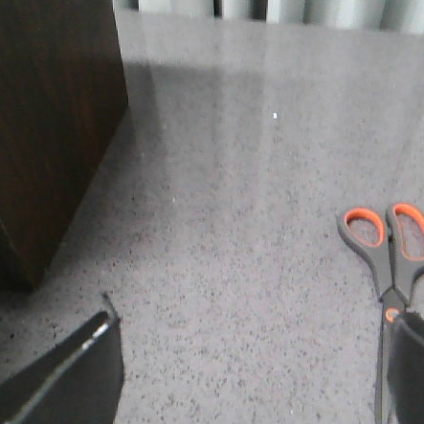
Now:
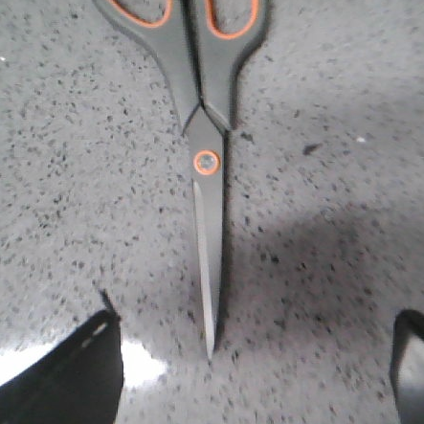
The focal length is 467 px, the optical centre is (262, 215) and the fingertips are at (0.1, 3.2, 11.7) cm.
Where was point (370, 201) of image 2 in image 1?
out of view
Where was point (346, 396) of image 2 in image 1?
out of view
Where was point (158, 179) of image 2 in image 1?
[359, 320]
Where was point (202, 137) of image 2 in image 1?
[392, 301]
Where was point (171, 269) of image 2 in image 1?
[360, 373]
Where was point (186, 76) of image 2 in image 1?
[386, 270]
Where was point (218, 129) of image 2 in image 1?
[401, 301]
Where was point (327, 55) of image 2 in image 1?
out of view
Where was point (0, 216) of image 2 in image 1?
[264, 315]
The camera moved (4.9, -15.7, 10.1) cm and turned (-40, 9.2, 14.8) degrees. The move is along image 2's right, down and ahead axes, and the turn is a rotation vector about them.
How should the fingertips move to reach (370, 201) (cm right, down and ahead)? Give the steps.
In image 1: out of view, so can't triangulate
Estimated depth: about 21.8 cm
Right of the camera = (x - centre x) * depth / focal length = (370 - 262) * 21.8 / 467 = 5.0 cm
Down from the camera = (y - centre y) * depth / focal length = (201 - 215) * 21.8 / 467 = -0.7 cm
From the fingertips = (right, down, depth) - fingertips = (5.0, -0.7, 21.8) - (0.1, 3.2, 11.7) = (4.9, -3.9, 10.1) cm
Is that point where the fingertips would close? no
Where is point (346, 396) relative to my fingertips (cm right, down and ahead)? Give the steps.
In image 1: out of view, so can't triangulate
Estimated depth: about 20.8 cm
Right of the camera = (x - centre x) * depth / focal length = (346 - 262) * 20.8 / 467 = 3.7 cm
Down from the camera = (y - centre y) * depth / focal length = (396 - 215) * 20.8 / 467 = 8.1 cm
From the fingertips = (right, down, depth) - fingertips = (3.7, 8.1, 20.8) - (0.1, 3.2, 11.7) = (3.6, 4.9, 9.1) cm
Is that point where the fingertips would close? no
